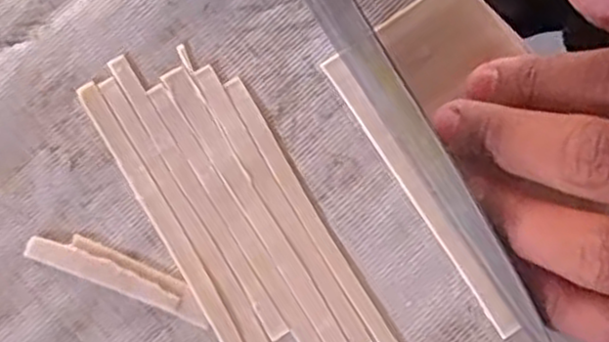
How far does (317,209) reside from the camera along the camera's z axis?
0.228 metres

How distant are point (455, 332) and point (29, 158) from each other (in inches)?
5.49

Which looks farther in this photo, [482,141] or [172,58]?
[172,58]

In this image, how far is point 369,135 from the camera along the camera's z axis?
23.0 centimetres

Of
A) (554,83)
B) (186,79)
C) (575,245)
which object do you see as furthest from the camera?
(186,79)

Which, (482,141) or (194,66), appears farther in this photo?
(194,66)

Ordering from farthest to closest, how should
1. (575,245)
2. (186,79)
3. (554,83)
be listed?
(186,79), (554,83), (575,245)

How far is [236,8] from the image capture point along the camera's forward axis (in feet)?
0.773

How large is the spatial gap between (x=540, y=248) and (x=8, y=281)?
153 millimetres

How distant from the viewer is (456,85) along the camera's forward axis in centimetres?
23.1

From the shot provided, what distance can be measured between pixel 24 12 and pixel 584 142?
0.171 m

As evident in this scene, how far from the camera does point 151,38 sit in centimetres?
23.3

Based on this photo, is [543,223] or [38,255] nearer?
[543,223]

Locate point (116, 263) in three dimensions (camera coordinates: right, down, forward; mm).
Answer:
(-56, 28, 224)

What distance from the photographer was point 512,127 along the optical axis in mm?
203

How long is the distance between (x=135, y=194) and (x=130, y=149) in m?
0.014

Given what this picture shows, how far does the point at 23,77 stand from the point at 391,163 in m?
0.117

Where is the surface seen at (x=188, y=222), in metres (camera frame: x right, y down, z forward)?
(-0.035, 0.015, 0.226)

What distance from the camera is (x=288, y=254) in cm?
22.5

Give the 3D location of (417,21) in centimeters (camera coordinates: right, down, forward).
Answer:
(3.6, -4.7, 23.4)

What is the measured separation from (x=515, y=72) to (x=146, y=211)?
117 millimetres

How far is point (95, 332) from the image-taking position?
223mm

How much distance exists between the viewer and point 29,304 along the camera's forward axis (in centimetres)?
22.4
